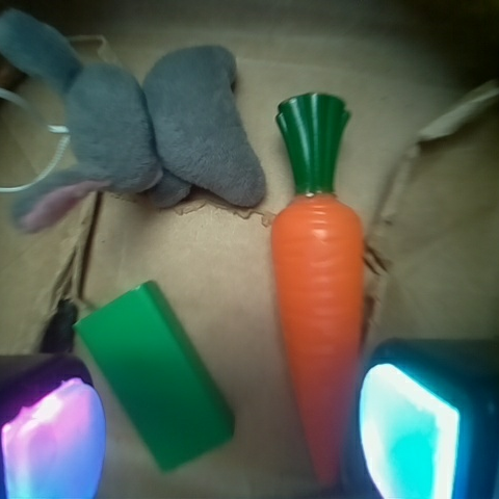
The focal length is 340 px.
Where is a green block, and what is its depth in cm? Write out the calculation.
Pixel: (155, 375)
Edges: (112, 300), (202, 453)
Size in pixels = √((202 − 112)² + (453 − 300)²) = 178 px
Physical size ≈ 6.1 cm
Distance = focal length × physical size ÷ size in pixels = 340 × 6.1 ÷ 178 = 11.7 cm
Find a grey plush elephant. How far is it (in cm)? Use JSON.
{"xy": [149, 134], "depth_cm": 9.8}
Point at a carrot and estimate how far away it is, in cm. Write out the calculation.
Pixel: (317, 300)
Edges: (276, 289), (363, 286)
Size in pixels = √((363 − 276)² + (289 − 286)²) = 87 px
Physical size ≈ 2.7 cm
Distance = focal length × physical size ÷ size in pixels = 340 × 2.7 ÷ 87 = 10.6 cm
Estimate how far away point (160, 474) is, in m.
0.127
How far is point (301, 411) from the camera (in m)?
0.113
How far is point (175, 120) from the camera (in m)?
0.099
